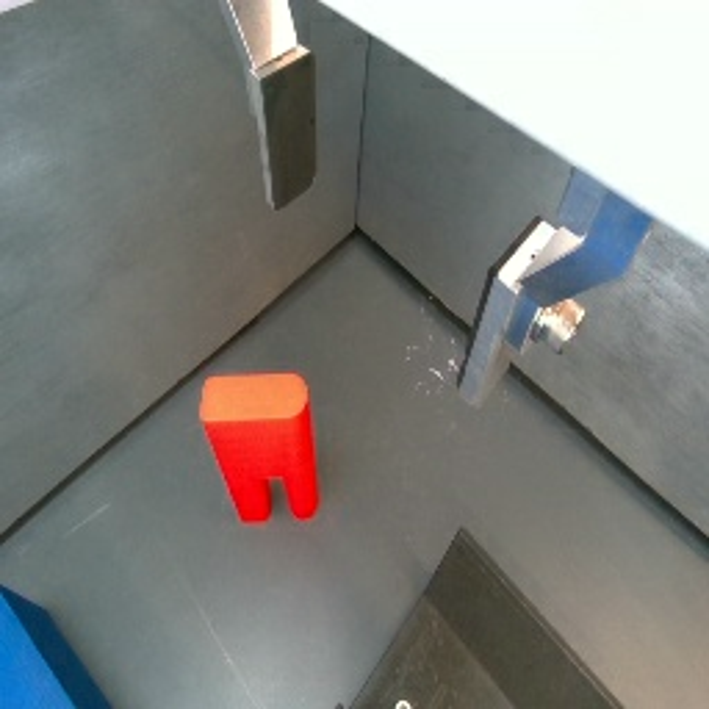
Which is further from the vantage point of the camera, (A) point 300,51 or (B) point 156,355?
(B) point 156,355

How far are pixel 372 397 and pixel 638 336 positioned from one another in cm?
18.6

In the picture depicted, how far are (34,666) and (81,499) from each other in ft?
0.337

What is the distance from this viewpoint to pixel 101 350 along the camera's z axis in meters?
0.302

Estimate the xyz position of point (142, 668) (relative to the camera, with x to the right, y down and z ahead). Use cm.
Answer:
(-11.8, 13.6, 25.0)

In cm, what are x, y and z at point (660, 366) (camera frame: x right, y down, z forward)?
(21.0, 0.5, 28.6)

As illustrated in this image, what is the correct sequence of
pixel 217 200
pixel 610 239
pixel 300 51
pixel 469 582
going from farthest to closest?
pixel 217 200 > pixel 469 582 > pixel 300 51 > pixel 610 239

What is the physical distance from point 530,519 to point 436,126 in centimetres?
24.4

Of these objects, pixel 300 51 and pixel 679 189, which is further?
pixel 300 51

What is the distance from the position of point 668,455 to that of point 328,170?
30.7 cm

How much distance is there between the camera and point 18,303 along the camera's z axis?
0.908 ft

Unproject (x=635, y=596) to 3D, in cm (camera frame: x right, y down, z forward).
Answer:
(18.0, 11.2, 26.7)

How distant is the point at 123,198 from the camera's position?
305 mm

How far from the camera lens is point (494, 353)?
0.395 feet

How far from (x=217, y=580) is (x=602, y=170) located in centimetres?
26.9

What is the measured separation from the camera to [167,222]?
0.320 meters

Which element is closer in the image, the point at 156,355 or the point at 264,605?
the point at 264,605

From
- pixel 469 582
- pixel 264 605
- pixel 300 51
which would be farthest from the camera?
pixel 264 605

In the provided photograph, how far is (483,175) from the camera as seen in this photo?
344 millimetres

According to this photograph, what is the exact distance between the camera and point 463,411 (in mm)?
328

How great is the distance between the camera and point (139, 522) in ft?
0.948

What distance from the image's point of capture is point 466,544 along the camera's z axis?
24.6cm

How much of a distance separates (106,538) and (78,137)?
20.3cm
